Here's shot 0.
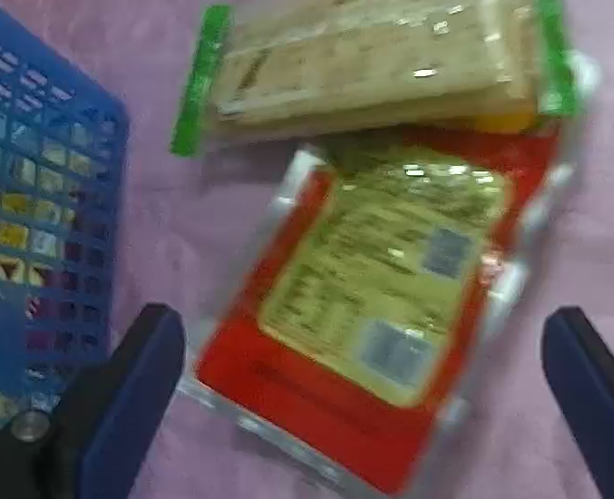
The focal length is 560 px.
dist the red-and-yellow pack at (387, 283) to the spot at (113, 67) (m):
0.185
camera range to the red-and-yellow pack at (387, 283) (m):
0.168
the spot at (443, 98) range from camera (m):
0.155
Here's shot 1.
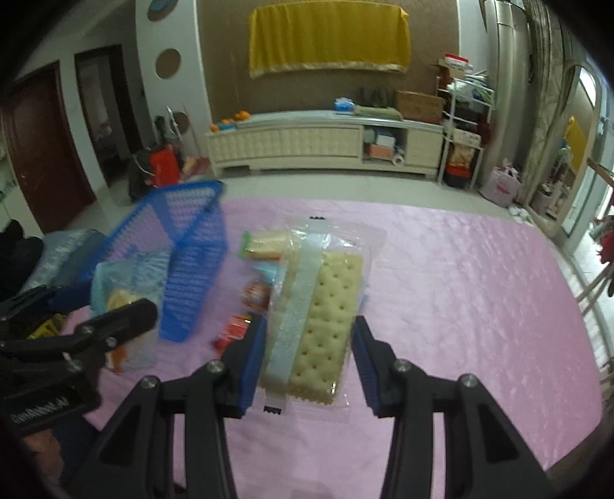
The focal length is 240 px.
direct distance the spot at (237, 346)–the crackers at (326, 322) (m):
0.047
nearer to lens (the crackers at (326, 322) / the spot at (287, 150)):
crackers at (326, 322)
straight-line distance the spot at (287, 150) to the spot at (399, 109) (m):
0.856
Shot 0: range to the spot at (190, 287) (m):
0.219
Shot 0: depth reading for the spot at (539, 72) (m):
0.149
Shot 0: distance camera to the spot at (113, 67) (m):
0.261
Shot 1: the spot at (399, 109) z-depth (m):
1.272
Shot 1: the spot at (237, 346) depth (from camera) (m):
0.092
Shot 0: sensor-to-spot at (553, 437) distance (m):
0.152
